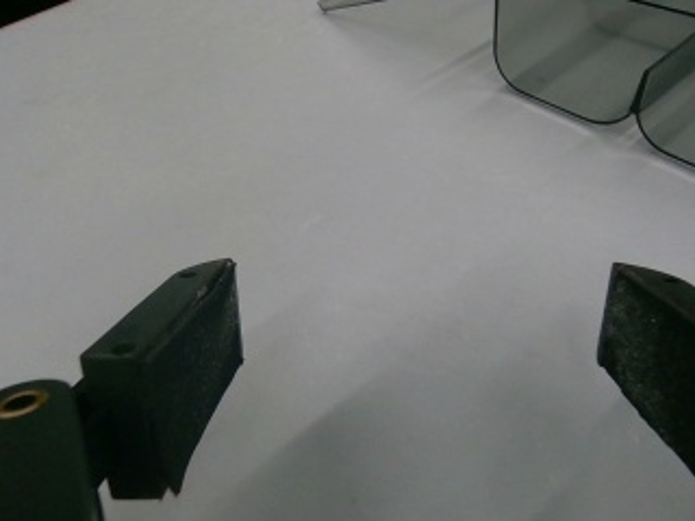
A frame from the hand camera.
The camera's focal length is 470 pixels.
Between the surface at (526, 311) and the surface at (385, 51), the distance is 14.5 cm.
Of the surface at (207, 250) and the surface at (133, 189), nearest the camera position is the surface at (207, 250).
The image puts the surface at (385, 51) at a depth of 21.2 cm.
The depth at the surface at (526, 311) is 12.1 cm.
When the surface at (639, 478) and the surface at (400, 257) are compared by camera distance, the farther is the surface at (400, 257).
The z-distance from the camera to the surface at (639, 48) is 14.3 cm.
